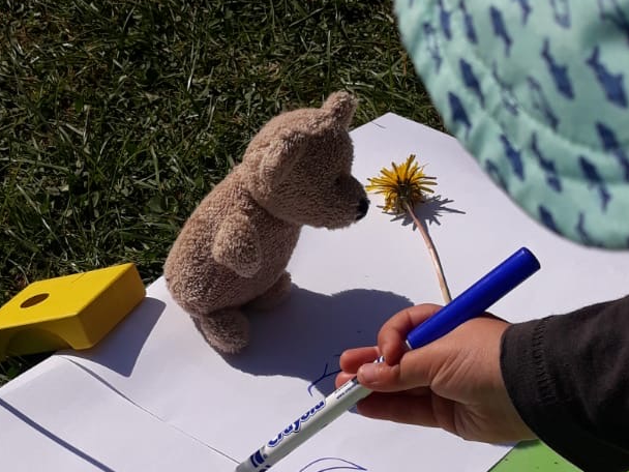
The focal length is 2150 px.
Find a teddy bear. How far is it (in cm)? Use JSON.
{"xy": [265, 219], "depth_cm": 102.4}
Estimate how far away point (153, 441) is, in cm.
101.3
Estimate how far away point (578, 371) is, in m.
0.880
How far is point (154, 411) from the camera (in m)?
1.029
